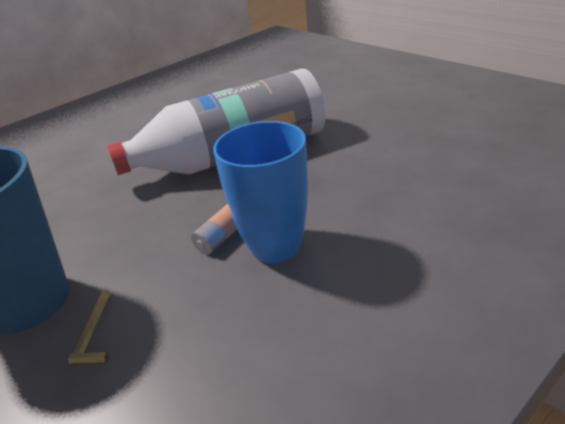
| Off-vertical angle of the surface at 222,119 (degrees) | 38 deg |
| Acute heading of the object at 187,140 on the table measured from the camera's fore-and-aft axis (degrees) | 70 deg |
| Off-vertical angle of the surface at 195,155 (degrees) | 4 deg |
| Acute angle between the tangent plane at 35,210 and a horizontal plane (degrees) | 83 deg |
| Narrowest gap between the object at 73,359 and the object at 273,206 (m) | 0.10 m |
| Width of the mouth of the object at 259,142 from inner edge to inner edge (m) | 0.06 m |
